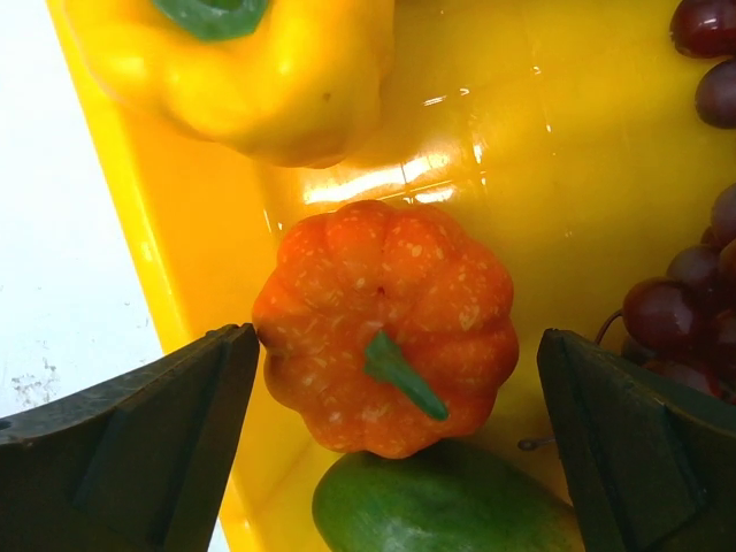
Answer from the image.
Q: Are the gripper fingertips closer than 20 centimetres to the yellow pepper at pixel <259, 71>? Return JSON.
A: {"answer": true}
